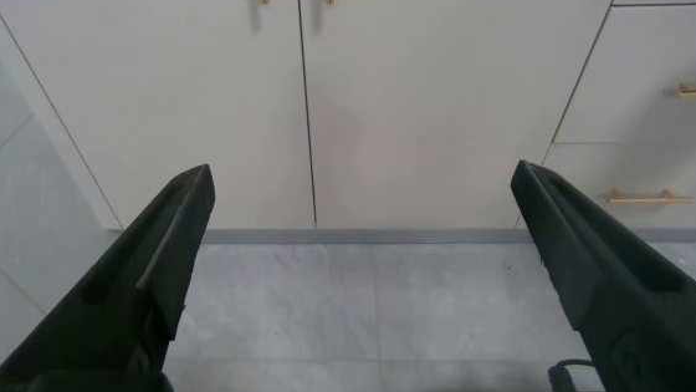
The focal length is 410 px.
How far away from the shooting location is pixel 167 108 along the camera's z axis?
2.047 feet

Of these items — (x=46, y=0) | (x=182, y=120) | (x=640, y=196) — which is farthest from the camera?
(x=640, y=196)

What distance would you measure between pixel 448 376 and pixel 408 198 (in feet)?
1.104

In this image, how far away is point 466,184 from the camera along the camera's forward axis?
2.521 ft

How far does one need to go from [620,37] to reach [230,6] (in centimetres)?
53.2

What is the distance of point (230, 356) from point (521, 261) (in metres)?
0.662

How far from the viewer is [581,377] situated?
74.1 centimetres

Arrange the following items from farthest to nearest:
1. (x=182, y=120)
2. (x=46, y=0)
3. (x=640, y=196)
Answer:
1. (x=640, y=196)
2. (x=182, y=120)
3. (x=46, y=0)

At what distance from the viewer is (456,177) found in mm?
754

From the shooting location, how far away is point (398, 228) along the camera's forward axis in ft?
2.836

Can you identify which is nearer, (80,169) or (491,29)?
(491,29)

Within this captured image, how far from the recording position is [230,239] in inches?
38.09

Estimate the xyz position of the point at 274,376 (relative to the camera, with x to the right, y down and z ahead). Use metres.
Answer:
(-0.138, 0.334, 0.745)

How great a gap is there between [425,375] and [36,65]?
806 mm

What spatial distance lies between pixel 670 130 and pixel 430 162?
400mm

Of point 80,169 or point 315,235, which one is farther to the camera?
point 315,235

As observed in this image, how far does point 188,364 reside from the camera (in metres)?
0.761

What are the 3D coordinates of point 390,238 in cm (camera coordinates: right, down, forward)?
(10.1, 10.0, 97.2)

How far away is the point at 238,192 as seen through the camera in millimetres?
765

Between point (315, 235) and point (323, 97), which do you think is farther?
point (315, 235)

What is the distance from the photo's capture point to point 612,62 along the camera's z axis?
591 mm

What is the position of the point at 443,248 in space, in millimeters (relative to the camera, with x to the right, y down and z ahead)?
(225, 124, 973)

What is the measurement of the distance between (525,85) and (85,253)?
84.1 centimetres
